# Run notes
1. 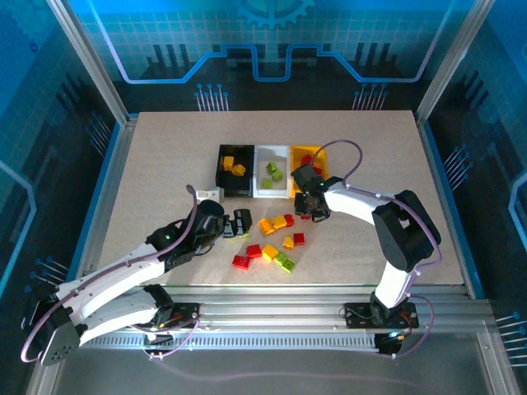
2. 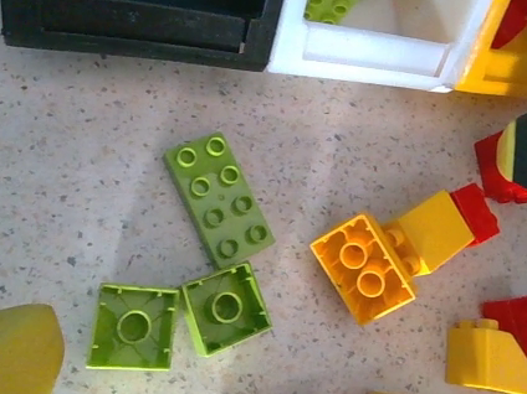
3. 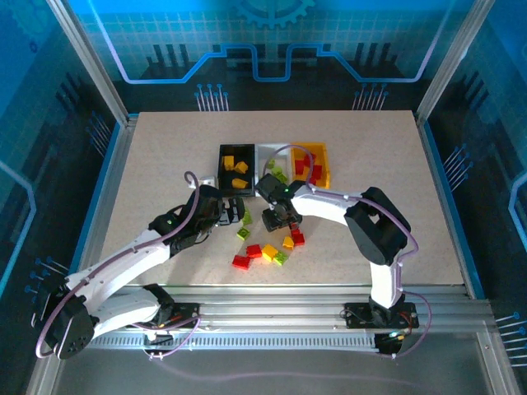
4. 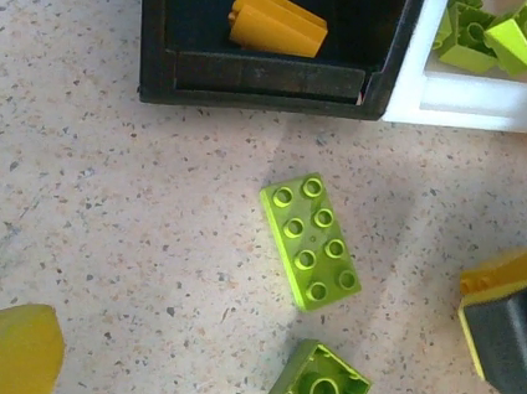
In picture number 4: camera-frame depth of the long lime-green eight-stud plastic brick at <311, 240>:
9.3 inches
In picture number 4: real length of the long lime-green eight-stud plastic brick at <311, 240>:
2.4 inches
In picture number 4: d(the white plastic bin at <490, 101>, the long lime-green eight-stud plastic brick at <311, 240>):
4.8 inches
